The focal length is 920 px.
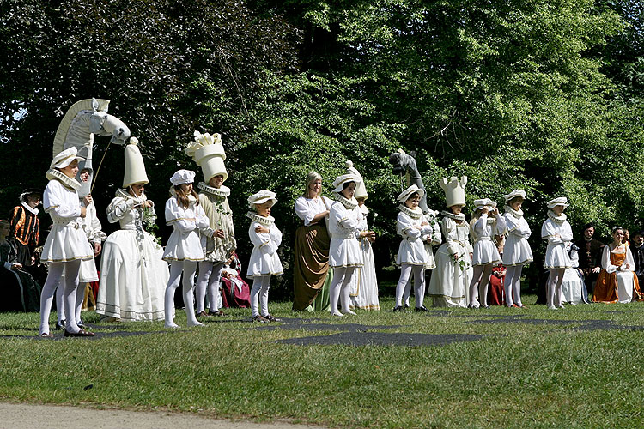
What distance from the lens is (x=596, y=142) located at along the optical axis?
25.5m

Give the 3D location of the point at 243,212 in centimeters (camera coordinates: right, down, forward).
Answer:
(-180, -5, 2103)

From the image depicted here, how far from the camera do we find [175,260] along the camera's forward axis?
1134 cm

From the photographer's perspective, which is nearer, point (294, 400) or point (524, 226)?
point (294, 400)

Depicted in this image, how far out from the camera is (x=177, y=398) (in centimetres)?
686

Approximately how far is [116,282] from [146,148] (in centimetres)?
769

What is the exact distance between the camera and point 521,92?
24359mm

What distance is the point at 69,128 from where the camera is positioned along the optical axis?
43.2 ft

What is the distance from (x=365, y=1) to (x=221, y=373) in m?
17.1

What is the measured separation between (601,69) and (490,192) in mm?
10998

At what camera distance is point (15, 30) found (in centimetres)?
1869

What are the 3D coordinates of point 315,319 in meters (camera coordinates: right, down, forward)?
(-0.09, 1.45, 12.59)

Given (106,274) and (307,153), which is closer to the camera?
(106,274)

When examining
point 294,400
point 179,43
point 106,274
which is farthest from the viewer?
point 179,43

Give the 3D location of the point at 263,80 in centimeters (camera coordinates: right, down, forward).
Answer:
(-139, -318, 2164)

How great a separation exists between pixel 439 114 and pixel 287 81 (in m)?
4.07

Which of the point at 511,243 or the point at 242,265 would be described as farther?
the point at 242,265

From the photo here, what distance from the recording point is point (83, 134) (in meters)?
13.1

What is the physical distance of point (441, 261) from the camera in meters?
17.2

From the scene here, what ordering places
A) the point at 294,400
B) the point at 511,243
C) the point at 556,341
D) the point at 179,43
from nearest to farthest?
the point at 294,400 → the point at 556,341 → the point at 511,243 → the point at 179,43

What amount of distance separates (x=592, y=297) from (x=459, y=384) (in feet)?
49.1

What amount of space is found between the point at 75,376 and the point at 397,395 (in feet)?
9.04

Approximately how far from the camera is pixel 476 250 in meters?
17.0
